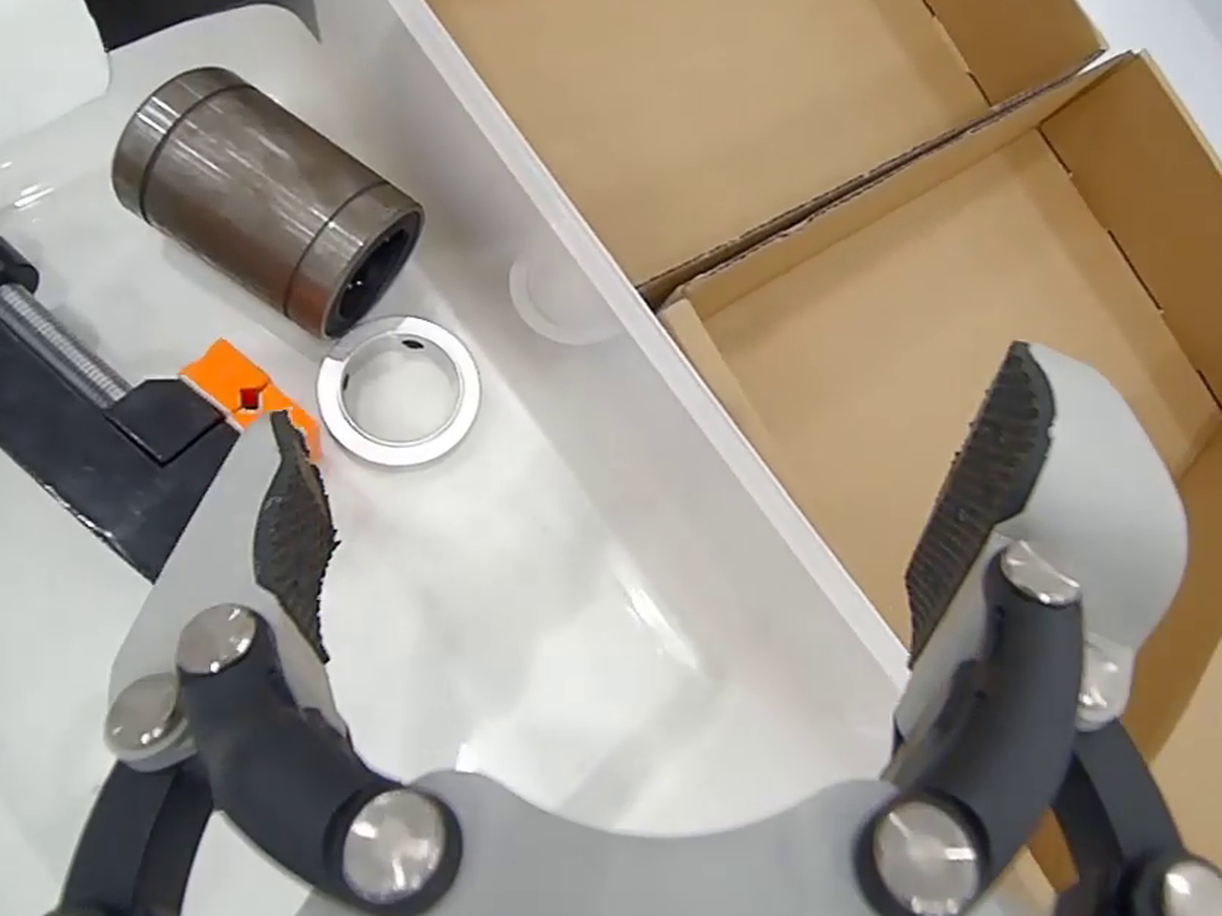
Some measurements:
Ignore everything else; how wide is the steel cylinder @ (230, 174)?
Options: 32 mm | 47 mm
47 mm
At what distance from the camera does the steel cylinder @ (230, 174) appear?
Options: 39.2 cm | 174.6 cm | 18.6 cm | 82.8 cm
18.6 cm
